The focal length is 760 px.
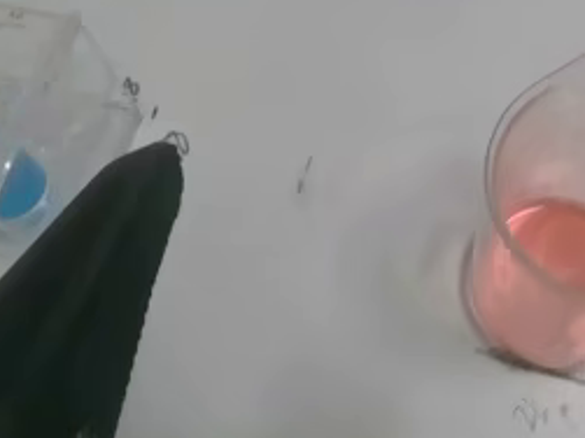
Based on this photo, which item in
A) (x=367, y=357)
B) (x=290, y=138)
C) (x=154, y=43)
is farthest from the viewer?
(x=154, y=43)

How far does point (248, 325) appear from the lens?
319mm

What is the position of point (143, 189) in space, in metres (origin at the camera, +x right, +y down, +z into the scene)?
(-0.020, -0.004, 0.106)

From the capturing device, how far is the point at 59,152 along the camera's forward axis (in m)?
0.327

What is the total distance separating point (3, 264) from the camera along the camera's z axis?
34.8cm

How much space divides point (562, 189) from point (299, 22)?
151mm

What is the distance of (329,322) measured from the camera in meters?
0.314

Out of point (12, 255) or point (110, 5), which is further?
point (110, 5)

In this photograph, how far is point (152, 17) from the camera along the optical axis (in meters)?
0.385

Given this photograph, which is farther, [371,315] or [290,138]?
[290,138]

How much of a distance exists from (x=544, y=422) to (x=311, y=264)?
11.5cm

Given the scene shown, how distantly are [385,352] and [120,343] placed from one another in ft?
0.718

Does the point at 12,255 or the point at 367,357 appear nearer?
the point at 367,357

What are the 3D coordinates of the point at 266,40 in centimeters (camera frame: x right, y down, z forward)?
(-1.1, -8.6, 37.0)

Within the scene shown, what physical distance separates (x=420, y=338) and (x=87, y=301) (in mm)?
231

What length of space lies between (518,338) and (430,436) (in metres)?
0.052

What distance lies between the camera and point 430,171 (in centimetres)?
33.2

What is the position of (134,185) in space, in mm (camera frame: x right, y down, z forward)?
(-21, -5, 106)

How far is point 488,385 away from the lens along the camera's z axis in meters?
0.294

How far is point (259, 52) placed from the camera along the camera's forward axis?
1.209 ft

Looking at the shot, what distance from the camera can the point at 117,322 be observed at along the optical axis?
0.320 ft

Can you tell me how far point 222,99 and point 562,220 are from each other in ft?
0.543

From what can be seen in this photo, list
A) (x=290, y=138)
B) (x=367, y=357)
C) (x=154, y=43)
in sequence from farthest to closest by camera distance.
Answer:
(x=154, y=43), (x=290, y=138), (x=367, y=357)
